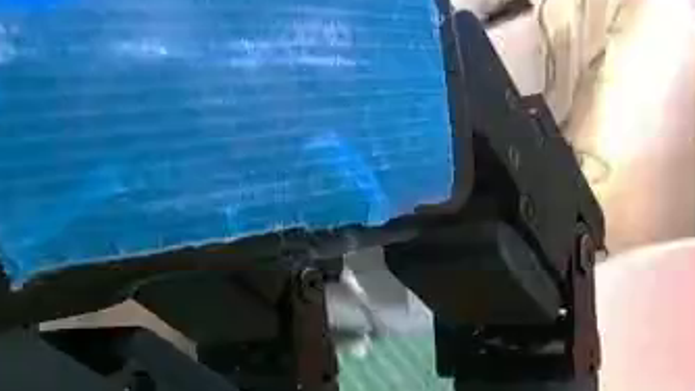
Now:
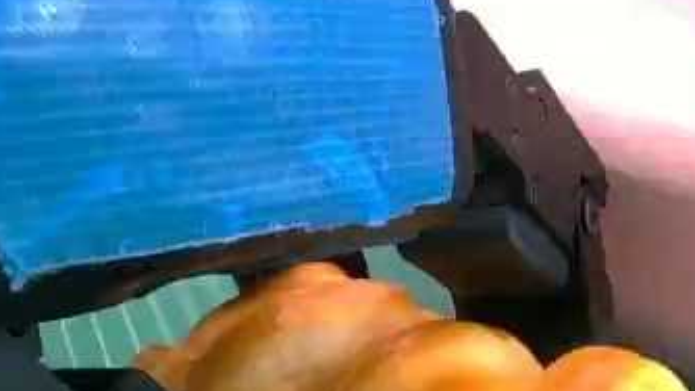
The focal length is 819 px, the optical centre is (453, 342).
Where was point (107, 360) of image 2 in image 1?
out of view
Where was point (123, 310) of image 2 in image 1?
out of view
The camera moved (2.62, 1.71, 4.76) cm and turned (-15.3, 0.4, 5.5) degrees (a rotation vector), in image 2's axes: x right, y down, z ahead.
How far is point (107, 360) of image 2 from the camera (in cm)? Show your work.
Same point in image 1: out of view, so can't triangulate
Estimated depth ~ 26.1 cm
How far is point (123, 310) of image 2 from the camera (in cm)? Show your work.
Same point in image 1: out of view, so can't triangulate
Estimated depth ~ 27.8 cm
